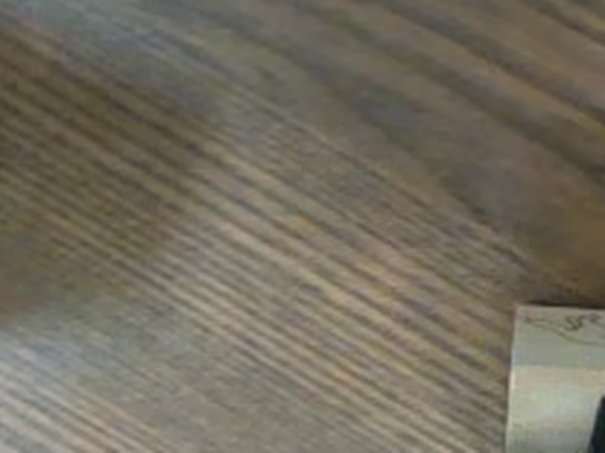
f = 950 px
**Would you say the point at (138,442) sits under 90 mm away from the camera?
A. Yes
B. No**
B

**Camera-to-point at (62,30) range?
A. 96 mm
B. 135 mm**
B

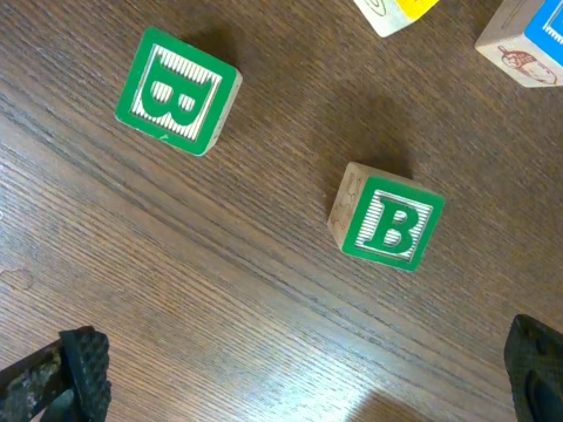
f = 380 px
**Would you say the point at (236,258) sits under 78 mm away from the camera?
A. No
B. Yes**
A

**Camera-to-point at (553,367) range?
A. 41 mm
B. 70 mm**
B

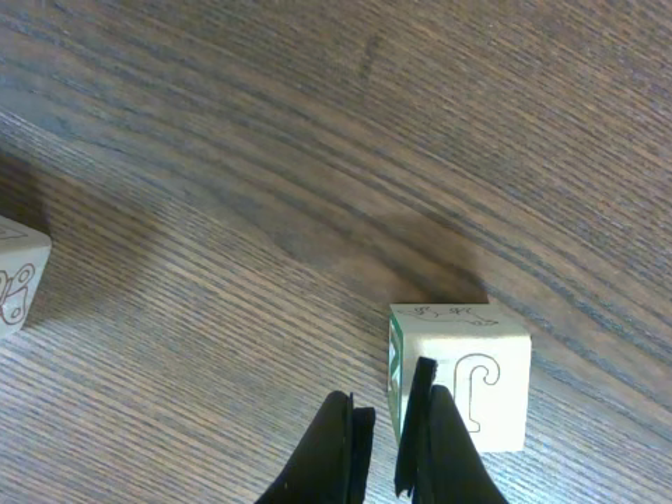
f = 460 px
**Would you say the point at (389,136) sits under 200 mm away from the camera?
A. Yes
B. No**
A

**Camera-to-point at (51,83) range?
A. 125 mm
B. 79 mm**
A

